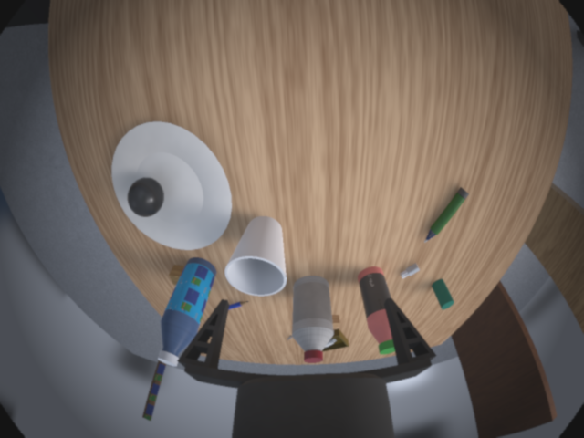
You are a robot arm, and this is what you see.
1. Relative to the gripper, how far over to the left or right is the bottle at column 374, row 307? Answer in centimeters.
Right by 11.7 cm.
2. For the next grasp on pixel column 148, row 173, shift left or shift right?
Left.
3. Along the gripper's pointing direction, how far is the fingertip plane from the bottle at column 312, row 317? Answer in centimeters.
9.2 cm.
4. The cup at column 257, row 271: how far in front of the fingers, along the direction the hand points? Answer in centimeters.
12.2 cm.
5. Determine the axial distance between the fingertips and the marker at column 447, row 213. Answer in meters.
0.157 m.
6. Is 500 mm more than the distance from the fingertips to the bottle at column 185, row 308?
Yes.
